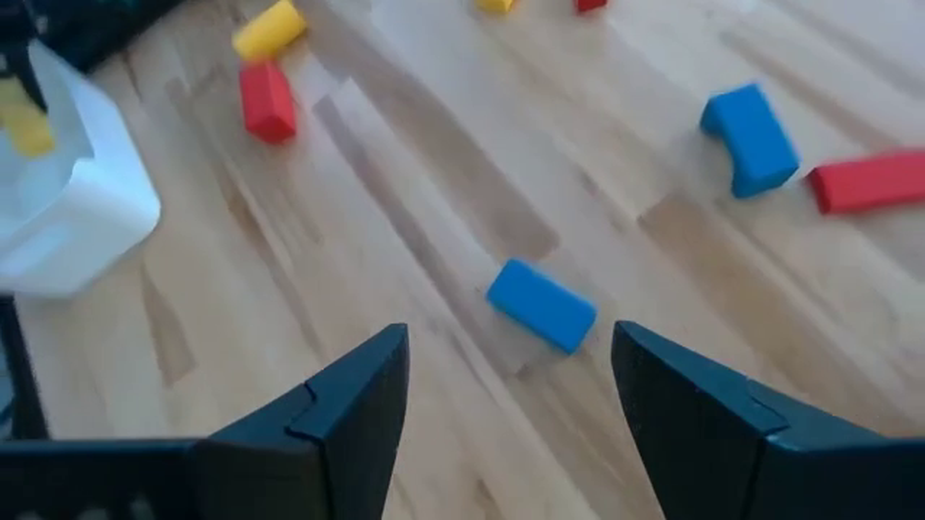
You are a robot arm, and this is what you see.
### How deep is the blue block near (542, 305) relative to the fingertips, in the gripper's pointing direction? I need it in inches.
6.1 inches

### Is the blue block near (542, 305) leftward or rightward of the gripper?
Right

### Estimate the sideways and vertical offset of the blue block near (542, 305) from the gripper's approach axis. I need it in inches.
Right by 1.2 inches, down by 2.6 inches

